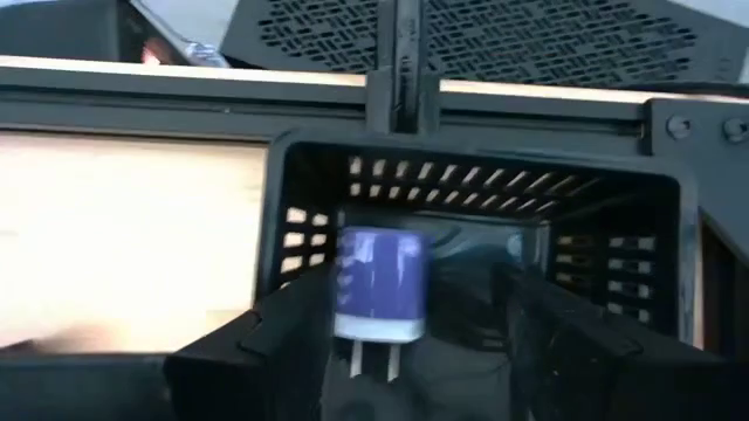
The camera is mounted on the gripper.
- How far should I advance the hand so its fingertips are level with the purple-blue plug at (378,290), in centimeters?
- 0.6 cm
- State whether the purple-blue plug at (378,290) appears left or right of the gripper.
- left
